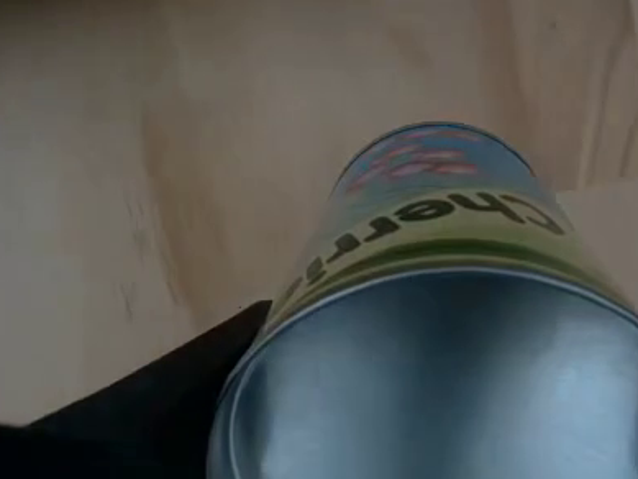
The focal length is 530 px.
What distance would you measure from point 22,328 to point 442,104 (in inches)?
6.61

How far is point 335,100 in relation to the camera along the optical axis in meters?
0.189

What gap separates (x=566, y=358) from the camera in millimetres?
68

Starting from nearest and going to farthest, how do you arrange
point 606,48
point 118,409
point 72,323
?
point 118,409 → point 606,48 → point 72,323

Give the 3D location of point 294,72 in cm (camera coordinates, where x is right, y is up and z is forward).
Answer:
(-0.8, 5.8, 18.9)

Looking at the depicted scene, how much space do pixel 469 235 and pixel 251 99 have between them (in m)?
0.134

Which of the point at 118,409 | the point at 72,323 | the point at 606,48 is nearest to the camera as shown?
the point at 118,409

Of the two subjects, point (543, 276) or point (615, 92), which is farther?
point (615, 92)

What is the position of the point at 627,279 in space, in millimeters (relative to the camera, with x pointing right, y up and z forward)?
(117, -15, 187)

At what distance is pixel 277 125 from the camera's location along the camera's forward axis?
191 millimetres

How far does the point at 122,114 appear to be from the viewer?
0.637 ft

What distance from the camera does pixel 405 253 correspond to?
0.072 meters

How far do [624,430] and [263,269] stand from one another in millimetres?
142

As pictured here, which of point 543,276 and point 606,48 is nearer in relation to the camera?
point 543,276

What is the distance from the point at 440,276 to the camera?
6.9 cm

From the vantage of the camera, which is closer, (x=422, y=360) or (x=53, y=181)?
(x=422, y=360)

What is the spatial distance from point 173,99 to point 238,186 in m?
0.037

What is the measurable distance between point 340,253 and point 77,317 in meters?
0.152

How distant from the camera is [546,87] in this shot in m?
0.183

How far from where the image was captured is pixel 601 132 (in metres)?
0.183

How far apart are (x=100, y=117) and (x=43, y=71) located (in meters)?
0.024

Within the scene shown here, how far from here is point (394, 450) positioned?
0.074 metres

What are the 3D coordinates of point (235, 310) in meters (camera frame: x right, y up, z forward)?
(-0.029, -0.026, 0.198)
